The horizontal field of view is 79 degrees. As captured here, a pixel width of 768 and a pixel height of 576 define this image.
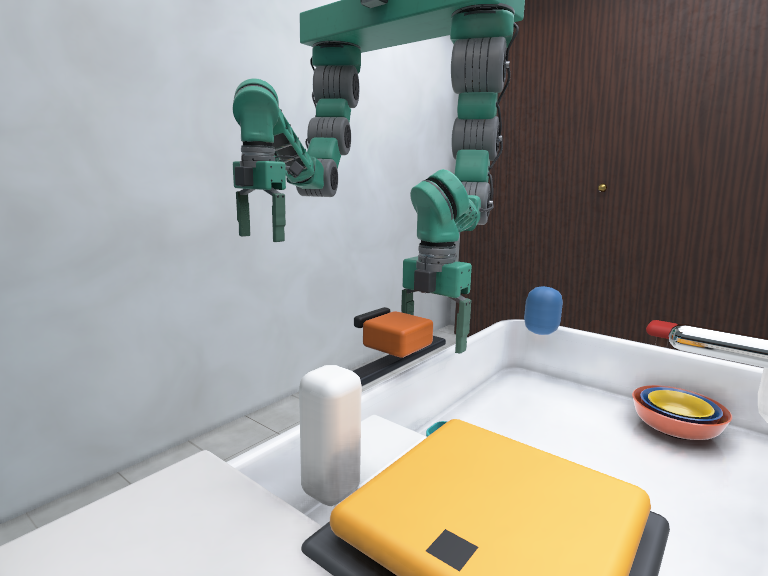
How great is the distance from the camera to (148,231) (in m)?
1.798

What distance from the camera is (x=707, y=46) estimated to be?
2.364 meters

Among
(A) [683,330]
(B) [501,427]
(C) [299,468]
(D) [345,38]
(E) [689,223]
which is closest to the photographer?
(A) [683,330]

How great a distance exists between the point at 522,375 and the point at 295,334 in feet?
5.412

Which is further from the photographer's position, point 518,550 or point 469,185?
point 469,185

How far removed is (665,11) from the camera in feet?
8.028

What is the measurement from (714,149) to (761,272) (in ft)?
2.225

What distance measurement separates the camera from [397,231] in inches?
120.84

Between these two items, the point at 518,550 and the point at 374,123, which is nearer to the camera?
the point at 518,550

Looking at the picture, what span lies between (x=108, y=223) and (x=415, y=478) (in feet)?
5.540

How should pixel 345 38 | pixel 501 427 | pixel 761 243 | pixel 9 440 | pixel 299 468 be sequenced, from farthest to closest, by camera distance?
pixel 761 243 > pixel 9 440 > pixel 345 38 > pixel 501 427 > pixel 299 468

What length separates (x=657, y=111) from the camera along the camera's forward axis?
2542mm

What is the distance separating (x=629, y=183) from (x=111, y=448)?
9.548ft

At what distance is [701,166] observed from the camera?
8.077 ft

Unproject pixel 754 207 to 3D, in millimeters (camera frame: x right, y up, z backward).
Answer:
(1881, 409, -2355)

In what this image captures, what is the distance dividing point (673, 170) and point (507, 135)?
3.303 ft

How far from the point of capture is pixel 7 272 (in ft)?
4.831

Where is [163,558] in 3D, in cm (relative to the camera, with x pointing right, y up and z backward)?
(-16.9, -20.8, -35.6)

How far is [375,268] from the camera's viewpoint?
9.674 ft

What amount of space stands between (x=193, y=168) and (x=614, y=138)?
2.294m

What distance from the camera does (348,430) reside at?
0.431 m

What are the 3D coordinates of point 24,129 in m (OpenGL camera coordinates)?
(-1.123, 0.495, -1.448)

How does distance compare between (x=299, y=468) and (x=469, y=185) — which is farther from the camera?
(x=469, y=185)
